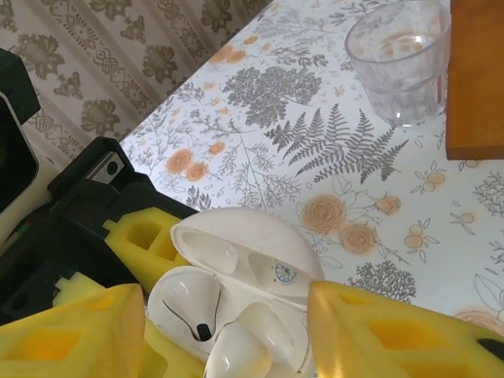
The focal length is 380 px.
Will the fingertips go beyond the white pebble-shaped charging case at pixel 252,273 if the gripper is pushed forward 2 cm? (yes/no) yes
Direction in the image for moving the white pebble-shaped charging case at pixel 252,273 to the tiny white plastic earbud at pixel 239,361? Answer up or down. down
